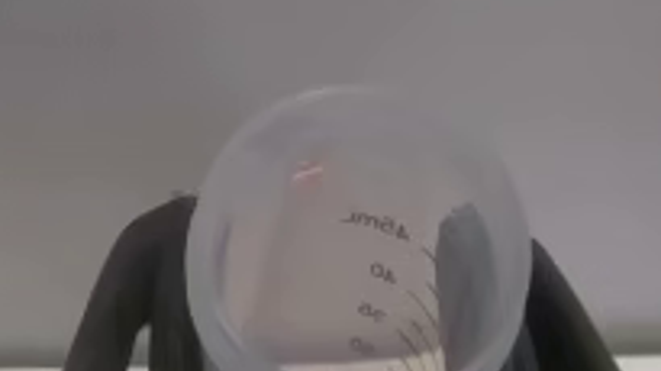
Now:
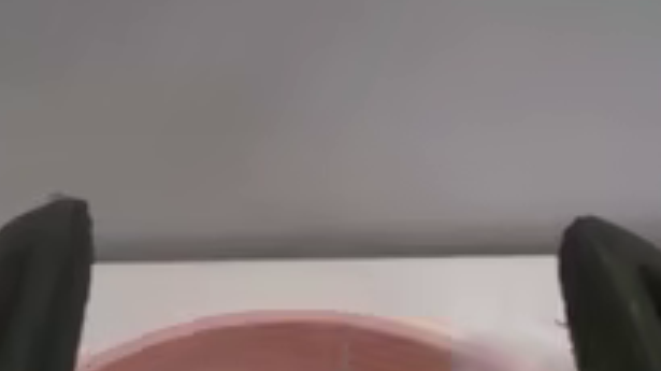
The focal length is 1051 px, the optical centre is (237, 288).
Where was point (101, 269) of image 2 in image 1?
hidden
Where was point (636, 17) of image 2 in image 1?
[591, 142]
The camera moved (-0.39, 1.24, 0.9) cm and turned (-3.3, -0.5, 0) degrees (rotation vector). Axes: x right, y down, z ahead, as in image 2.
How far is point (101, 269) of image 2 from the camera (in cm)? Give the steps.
Match in image 1: hidden, so can't triangulate
Estimated depth ~ 30.6 cm
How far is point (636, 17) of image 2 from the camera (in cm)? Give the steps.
Match in image 1: (591, 142)
Lens distortion: small
With the camera's turn undone = (591, 142) rotated by (3.3, 0.5, 0) degrees = (605, 79)
Disparity in y = 79 - 17 = 62 px
Pixels from centre = 79 - 288 = -209 px
Depth = (focal length * move down - pixels from centre * move ahead) / disparity = (1051 * 1.24 - (-209) * 0.9) / 62 = (1303.24 - (-188.1)) / 62 = 1491.34 / 62 = 24.1 cm
